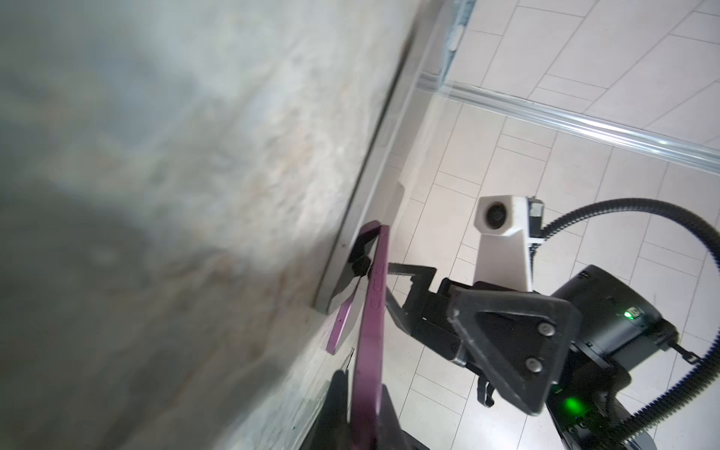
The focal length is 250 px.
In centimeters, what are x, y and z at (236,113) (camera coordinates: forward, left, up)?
(3.9, 1.7, 1.8)

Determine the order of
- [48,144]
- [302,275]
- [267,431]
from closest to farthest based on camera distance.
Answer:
[48,144]
[302,275]
[267,431]

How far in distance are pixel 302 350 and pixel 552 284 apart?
720mm

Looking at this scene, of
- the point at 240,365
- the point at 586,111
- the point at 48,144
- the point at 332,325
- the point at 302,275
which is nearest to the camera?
the point at 48,144

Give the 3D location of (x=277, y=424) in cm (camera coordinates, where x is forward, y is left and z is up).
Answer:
(14.3, 4.0, -9.8)

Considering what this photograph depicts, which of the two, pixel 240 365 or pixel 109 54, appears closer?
pixel 109 54

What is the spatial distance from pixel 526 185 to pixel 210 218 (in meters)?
0.804

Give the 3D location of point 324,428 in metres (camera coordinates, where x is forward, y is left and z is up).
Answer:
(0.065, 0.006, -0.045)

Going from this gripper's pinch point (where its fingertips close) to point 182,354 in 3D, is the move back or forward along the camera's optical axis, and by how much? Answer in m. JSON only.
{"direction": "back", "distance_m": 0.047}

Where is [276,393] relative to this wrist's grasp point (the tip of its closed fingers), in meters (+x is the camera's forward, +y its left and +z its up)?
(0.026, 0.033, -0.017)

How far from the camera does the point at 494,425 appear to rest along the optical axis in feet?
1.943

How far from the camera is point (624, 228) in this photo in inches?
23.93

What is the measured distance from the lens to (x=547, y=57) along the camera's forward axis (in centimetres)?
55.6

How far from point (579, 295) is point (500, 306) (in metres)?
0.126

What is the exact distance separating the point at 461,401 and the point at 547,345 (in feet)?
1.904

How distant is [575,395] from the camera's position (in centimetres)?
21.6

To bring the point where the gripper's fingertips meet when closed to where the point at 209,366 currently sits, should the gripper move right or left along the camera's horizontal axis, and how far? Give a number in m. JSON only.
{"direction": "left", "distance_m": 0.030}

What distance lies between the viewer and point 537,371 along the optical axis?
0.472 feet

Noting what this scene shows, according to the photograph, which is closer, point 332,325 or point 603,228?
point 332,325

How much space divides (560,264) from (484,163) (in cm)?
30.4

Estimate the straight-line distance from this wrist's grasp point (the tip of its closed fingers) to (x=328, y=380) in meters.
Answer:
0.261

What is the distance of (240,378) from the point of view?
0.075m

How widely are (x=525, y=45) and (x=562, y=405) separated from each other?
0.664 metres

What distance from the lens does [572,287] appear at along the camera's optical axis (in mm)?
217

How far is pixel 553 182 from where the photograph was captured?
65.3 cm

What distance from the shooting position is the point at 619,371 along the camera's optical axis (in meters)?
0.203

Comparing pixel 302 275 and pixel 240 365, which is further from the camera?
pixel 302 275
